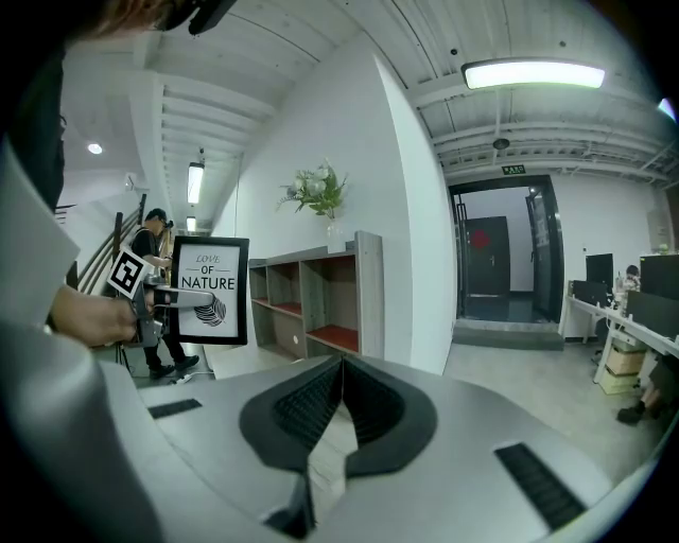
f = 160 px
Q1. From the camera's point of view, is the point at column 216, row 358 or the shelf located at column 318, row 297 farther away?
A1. the point at column 216, row 358

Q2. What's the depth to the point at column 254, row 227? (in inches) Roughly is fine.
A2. around 49 in

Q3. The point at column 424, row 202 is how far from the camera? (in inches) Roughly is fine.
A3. around 25 in

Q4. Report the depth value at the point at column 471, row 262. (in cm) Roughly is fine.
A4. around 254 cm

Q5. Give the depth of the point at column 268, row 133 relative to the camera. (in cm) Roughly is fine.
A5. around 111 cm

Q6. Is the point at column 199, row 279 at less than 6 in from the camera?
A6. nope

